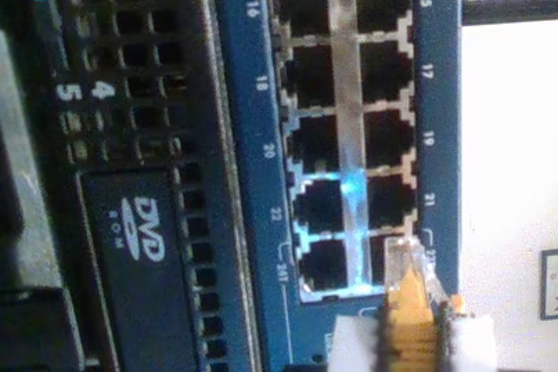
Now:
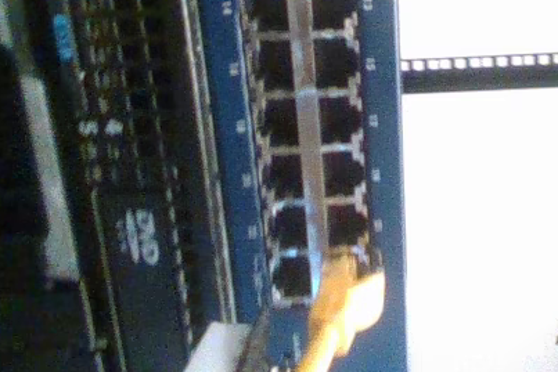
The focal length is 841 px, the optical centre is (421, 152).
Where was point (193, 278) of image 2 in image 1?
[207, 277]
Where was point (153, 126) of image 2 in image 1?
[154, 88]
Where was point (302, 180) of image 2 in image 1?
[338, 148]
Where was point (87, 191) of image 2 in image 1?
[70, 174]
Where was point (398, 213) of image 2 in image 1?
[453, 184]
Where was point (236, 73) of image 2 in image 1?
[255, 15]
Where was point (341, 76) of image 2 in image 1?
[388, 16]
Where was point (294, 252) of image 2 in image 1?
[326, 237]
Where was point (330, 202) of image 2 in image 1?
[371, 174]
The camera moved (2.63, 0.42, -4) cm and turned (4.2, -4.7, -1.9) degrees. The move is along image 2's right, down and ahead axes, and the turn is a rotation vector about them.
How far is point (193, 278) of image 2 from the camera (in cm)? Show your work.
Match in image 1: (207, 277)
Lens distortion: small
Corrected for the turn = (207, 277) rotated by (-4.2, 4.7, 1.9) degrees = (272, 332)
Disparity in x = 272 - 193 = 79 px
Pixels from centre = 272 - 421 = -149 px
Depth = (focal length × move right - pixels from centre × move ahead) / disparity = (841 × 2.63 - (-149) × (-4)) / 79 = (2211.83 - 596) / 79 = 1615.83 / 79 = 20.5 cm
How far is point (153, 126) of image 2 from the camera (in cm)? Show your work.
Match in image 1: (154, 88)
Lens distortion: small
Corrected for the turn = (154, 88) rotated by (-4.2, 4.7, 1.9) degrees = (230, 143)
Disparity in x = 230 - 153 = 77 px
Pixels from centre = 230 - 421 = -191 px
Depth = (focal length × move right - pixels from centre × move ahead) / disparity = (841 × 2.63 - (-191) × (-4)) / 77 = (2211.83 - 764) / 77 = 1447.83 / 77 = 18.8 cm
